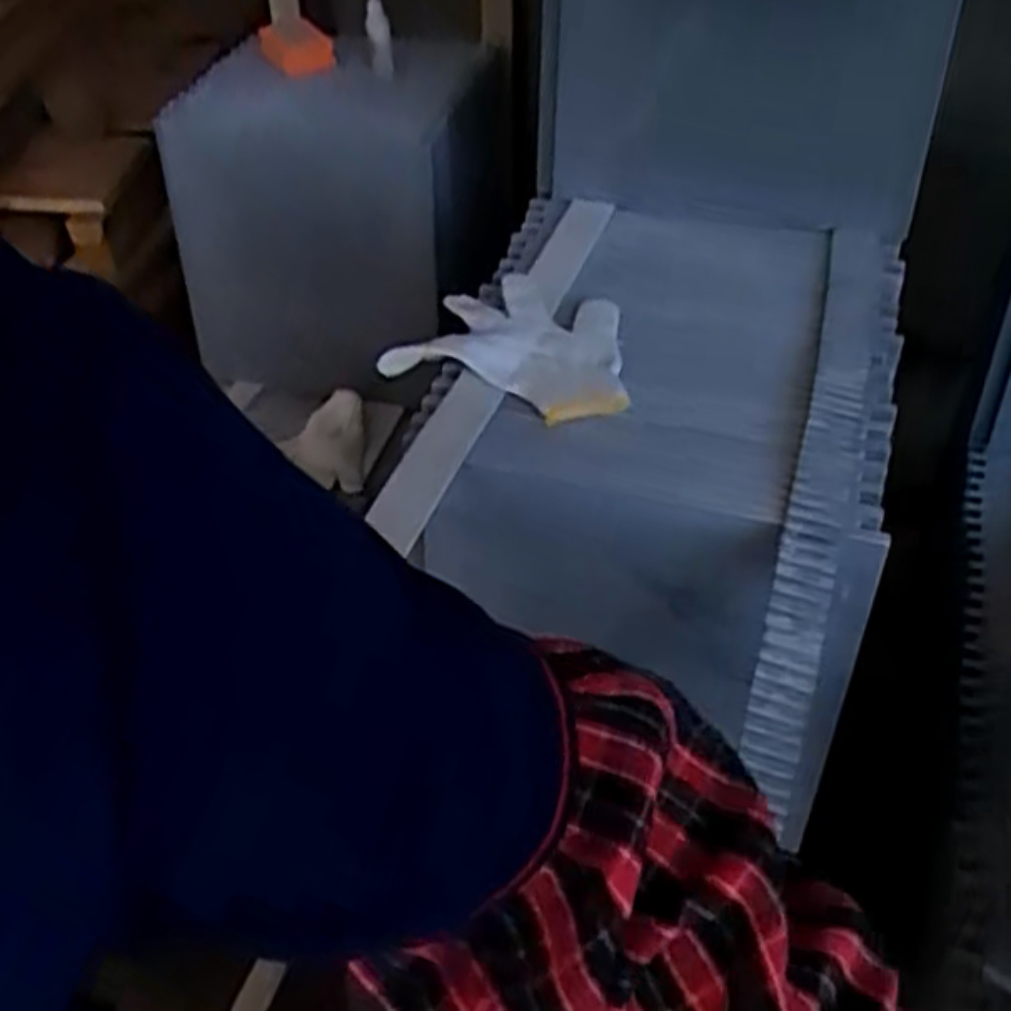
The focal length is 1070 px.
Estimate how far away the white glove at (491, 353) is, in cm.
82.4
